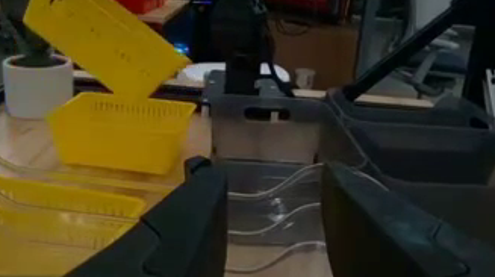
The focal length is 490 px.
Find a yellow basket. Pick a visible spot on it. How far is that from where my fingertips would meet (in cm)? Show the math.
Where the fingertips would meet: pixel (284, 189), depth: about 11.0 cm
Yellow basket: pixel (121, 133), depth: about 53.2 cm
Ahead = object depth - fingertip depth = 53.2 - 11.0 = 42.2 cm
Right of the fingertips: about -13.7 cm
Down from the fingertips: about 1.4 cm
Straight-line distance = sqrt(ahead^2 + right^2 + down^2) = sqrt(42.2^2 + (-13.7)^2 + 1.4^2) = 44.4 cm
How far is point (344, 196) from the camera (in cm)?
8.8
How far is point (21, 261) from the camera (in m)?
0.40
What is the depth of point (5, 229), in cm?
42.7
